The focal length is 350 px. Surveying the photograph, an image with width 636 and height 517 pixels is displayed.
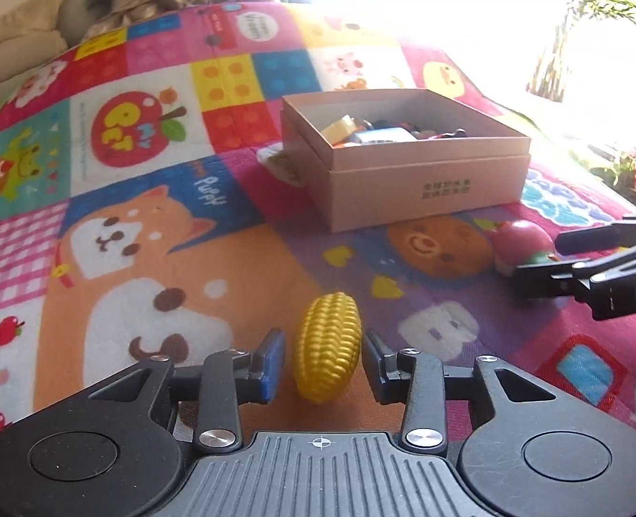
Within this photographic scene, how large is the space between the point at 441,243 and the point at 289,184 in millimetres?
162

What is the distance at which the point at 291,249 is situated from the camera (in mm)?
259

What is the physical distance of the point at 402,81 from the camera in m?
0.593

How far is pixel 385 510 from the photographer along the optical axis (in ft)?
0.142

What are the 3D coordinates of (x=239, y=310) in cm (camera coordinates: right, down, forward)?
(-4.9, 3.2, 21.2)

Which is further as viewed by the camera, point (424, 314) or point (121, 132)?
point (121, 132)

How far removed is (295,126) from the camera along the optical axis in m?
0.328

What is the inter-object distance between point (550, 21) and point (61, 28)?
2.156 m

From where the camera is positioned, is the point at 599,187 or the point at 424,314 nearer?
the point at 424,314

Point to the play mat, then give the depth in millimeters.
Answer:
(155, 270), 244 millimeters

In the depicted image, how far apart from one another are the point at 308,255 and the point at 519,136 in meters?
0.232

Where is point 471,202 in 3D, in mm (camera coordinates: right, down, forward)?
(137, -50, 290)

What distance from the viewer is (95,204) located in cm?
33.4

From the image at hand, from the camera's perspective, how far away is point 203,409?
71mm

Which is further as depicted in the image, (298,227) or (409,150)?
(298,227)

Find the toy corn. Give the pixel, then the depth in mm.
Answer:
(329, 345), 132 mm

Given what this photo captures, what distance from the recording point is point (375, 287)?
0.224 metres

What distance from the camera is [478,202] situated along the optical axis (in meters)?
0.293

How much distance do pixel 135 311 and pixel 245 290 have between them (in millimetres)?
78
